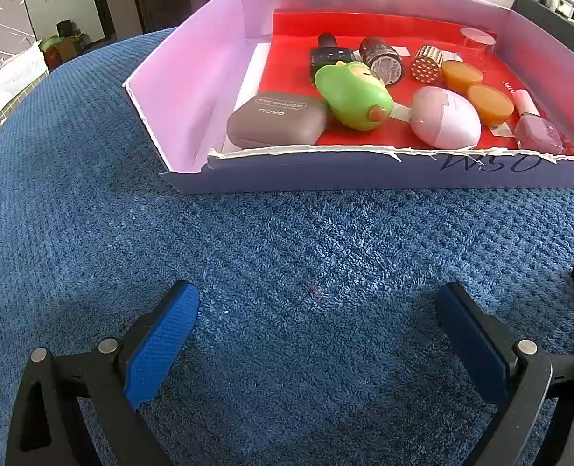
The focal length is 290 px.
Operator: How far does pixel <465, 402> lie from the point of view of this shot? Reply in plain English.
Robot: The depth of pixel <465, 402> is 3.2 inches.
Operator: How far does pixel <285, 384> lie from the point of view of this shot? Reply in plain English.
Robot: The depth of pixel <285, 384> is 3.7 inches.
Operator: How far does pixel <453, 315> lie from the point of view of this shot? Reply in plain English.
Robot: The depth of pixel <453, 315> is 3.5 inches.
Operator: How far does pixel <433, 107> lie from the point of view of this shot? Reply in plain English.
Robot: The depth of pixel <433, 107> is 5.3 inches.
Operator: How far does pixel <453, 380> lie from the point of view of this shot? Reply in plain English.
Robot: The depth of pixel <453, 380> is 3.4 inches.
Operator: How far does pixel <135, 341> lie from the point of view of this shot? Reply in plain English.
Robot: The depth of pixel <135, 341> is 2.8 inches.
